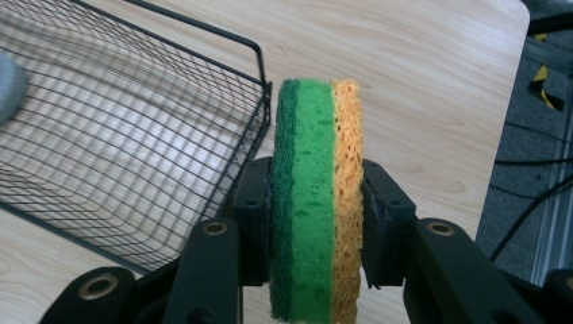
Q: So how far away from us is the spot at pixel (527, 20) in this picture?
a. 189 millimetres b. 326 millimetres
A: b. 326 millimetres
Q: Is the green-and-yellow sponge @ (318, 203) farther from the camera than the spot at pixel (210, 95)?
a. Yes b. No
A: b. No
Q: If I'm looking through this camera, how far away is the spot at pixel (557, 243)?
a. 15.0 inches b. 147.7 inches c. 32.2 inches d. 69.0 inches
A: c. 32.2 inches
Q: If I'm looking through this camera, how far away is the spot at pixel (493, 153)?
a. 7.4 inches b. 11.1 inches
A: b. 11.1 inches
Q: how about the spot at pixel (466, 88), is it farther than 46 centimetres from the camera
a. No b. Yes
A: a. No
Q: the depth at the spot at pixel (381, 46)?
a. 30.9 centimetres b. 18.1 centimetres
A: a. 30.9 centimetres
